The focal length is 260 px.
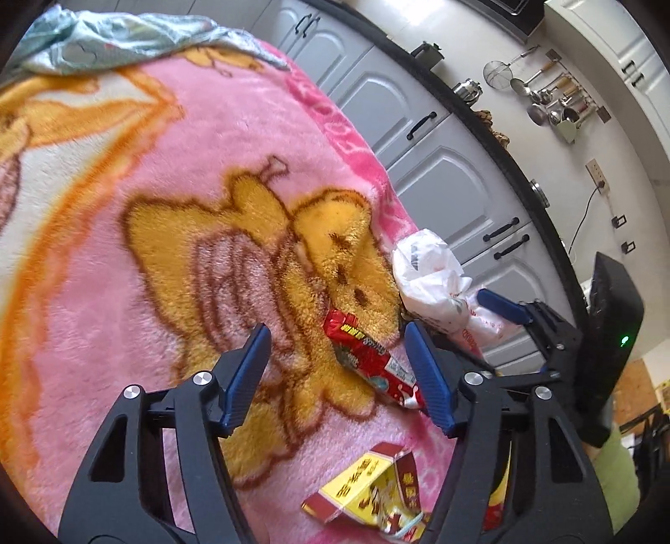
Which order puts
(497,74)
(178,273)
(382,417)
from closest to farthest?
1. (178,273)
2. (382,417)
3. (497,74)

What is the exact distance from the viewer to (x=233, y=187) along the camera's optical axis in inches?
6.43

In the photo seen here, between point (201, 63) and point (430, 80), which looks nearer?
point (201, 63)

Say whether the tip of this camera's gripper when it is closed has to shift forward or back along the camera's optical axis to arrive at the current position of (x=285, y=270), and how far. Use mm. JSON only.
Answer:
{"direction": "forward", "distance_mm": 29}

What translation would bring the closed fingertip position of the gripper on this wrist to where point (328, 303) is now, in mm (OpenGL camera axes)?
(-4, 10, -36)

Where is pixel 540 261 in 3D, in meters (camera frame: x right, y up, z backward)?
(0.594, 0.013, -0.572)

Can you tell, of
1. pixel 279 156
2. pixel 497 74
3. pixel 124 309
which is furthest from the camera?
pixel 497 74

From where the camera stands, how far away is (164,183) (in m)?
0.129

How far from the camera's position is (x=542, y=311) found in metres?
0.181

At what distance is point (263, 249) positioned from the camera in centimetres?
15.7

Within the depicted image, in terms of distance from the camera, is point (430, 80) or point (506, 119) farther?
point (506, 119)

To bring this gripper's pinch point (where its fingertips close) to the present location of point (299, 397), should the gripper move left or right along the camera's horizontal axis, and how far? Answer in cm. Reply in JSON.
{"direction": "left", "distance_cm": 1.9}

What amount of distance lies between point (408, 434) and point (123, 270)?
208mm

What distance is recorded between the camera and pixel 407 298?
160mm

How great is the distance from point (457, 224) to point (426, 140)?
279mm

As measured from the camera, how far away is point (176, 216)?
127 millimetres

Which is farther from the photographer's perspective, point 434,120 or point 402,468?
point 434,120

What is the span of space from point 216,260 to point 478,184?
0.737 meters

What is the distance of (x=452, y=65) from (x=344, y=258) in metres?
1.415

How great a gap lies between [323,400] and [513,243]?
2.387 ft

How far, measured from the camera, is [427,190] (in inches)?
29.52

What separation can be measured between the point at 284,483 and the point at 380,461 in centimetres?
5.0

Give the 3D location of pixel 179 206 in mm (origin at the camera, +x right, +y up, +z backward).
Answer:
(-92, 36, -131)

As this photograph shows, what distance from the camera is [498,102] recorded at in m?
0.876

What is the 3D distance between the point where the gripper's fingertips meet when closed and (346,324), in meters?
0.023

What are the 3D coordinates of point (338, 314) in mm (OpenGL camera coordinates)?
(3, -30, -158)

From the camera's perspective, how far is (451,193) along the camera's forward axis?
27.60 inches
